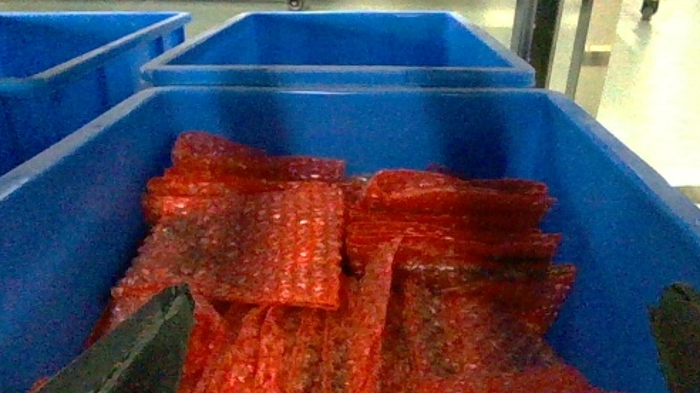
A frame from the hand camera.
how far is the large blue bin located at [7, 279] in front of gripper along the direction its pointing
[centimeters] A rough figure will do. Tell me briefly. About 13 cm along the axis.
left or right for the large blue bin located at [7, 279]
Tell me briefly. Confirmed: left.
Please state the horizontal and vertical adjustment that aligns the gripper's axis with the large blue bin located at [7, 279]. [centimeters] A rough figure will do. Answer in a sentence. It's 19 cm left and 11 cm down in the gripper's frame.
